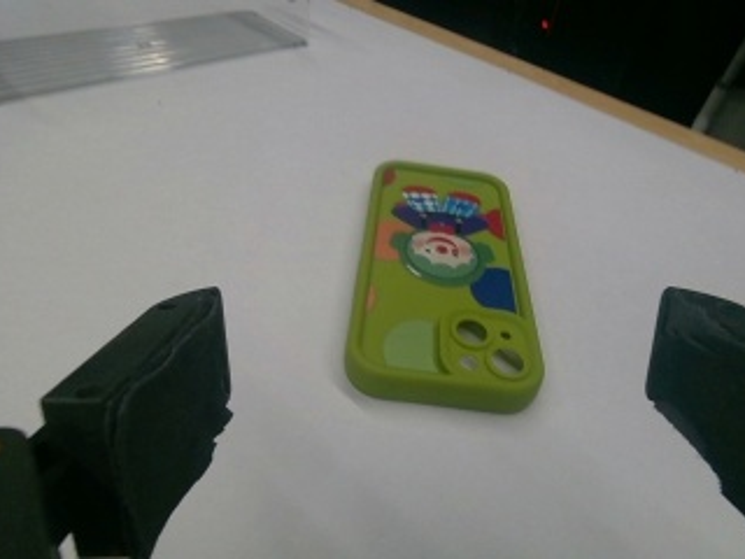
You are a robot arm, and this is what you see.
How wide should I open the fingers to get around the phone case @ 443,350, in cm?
The phone case @ 443,350: about 7.3 cm.

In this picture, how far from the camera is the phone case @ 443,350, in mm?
Roughly 190 mm.

